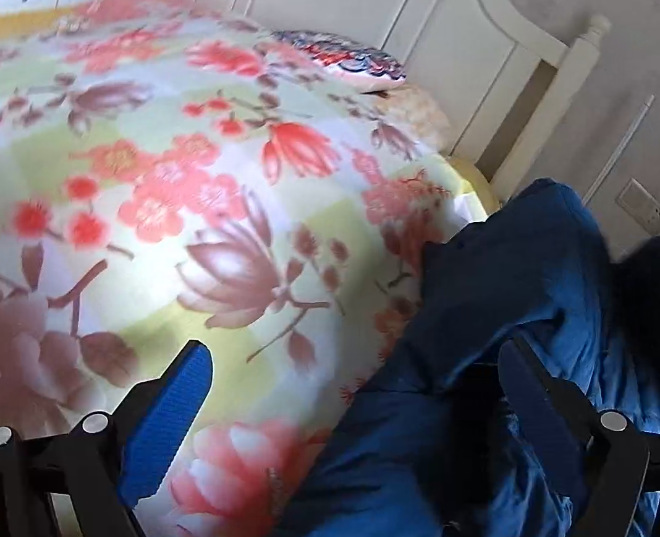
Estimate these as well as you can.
> If I'm looking through this camera, how far away is the patterned pillow @ 348,57? Give it in centimeters.
68.4 cm
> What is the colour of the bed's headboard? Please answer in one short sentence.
The headboard is white.
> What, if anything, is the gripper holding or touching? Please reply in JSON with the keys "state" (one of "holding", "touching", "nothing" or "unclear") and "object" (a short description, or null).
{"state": "unclear", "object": "dark blue padded fabric item"}
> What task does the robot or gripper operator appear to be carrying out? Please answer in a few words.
Handling clothing on a bed
> the depth at the spot at pixel 329,399? Give it in centimeters.
16.5 cm
